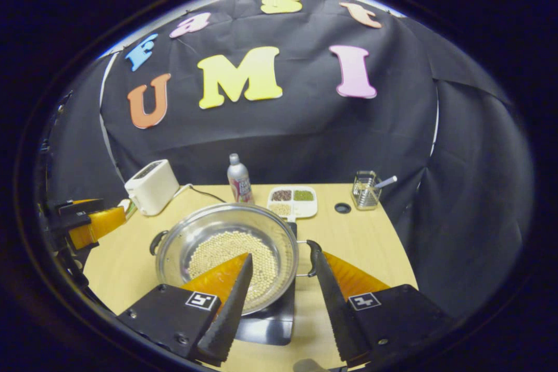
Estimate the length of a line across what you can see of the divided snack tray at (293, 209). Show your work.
Actual size ~ 15.3 cm
Edges: (267, 204), (317, 204)
Size in the image = 317 - 267 = 50 px
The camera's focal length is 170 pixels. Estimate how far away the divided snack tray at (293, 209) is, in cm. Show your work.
Distance = focal length * actual size / size in the image = 170 * 15.3 / 50 = 52.0 cm
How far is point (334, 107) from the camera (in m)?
0.58
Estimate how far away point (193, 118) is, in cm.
55.7
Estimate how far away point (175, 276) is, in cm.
23.2
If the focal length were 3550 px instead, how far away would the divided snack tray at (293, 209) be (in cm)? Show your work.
Distance = focal length * actual size / size in the image = 3550 * 15.3 / 50 = 1086.3 cm
